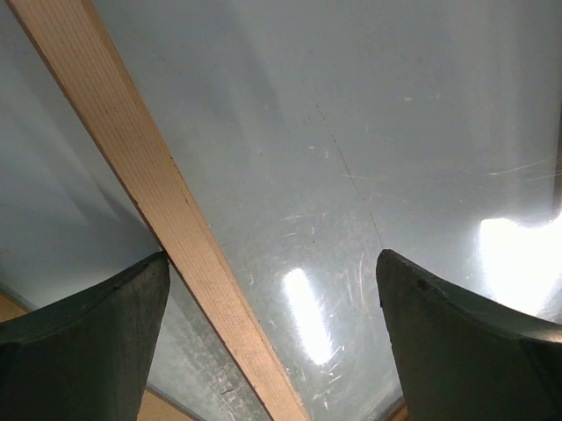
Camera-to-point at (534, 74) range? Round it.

about 0.27 metres

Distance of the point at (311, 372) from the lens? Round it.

about 0.23 metres

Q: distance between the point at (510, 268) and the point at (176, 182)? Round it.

about 0.34 metres

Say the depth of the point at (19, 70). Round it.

about 0.11 metres

